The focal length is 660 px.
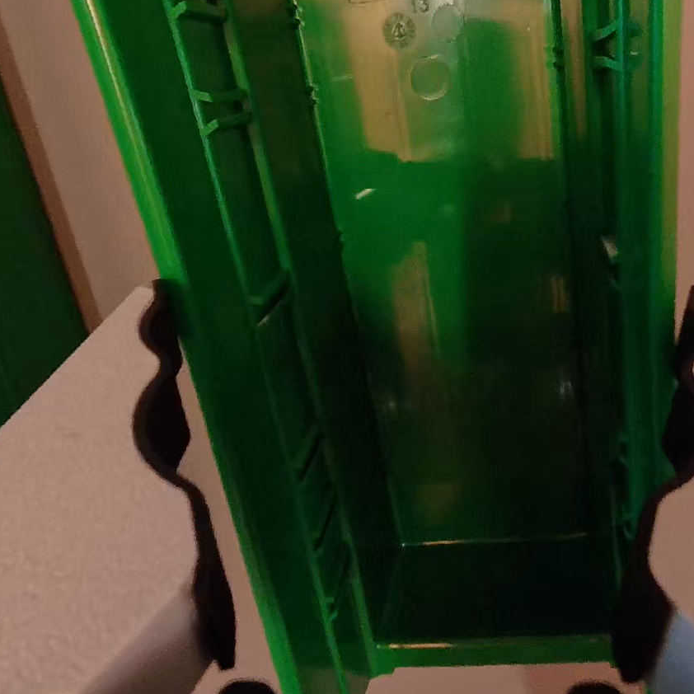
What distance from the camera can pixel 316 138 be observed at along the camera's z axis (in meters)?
0.21

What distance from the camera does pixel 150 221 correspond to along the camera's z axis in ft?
0.45

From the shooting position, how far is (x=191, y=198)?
14.4 cm

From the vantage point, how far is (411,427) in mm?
242

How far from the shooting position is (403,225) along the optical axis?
21.3 cm

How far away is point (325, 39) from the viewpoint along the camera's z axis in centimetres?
19.7

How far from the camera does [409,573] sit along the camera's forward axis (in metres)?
0.25

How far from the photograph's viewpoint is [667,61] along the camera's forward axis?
0.344 ft

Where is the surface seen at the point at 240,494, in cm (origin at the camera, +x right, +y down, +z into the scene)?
(-2.3, 3.4, 15.7)

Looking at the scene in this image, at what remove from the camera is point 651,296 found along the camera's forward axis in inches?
4.84
